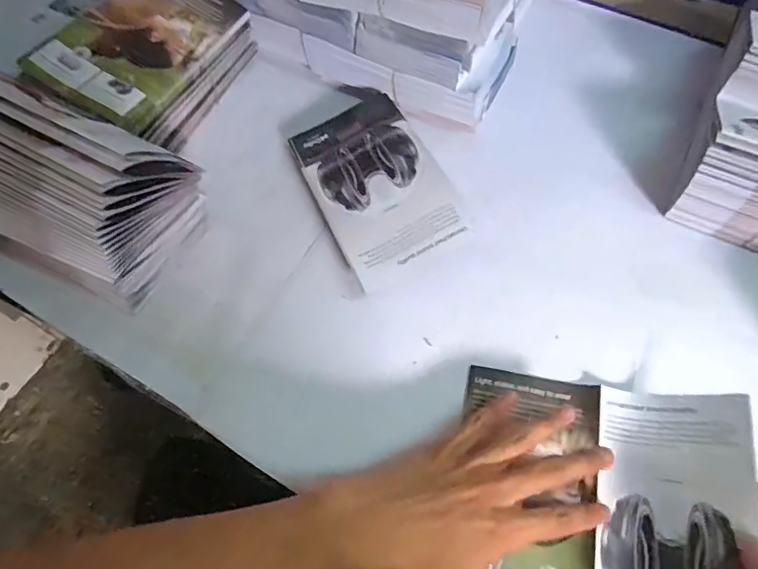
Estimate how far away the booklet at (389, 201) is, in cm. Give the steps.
Edge pixels: (338, 89), (436, 251)
Physical span ≈ 16.5 cm
Span in the image = √((436 - 338)² + (251 - 89)²) = 189 px
Focal length ≈ 510 px
Distance from the camera = focal length · physical span / span in the image = 510 · 16.5 / 189 = 44.5 cm
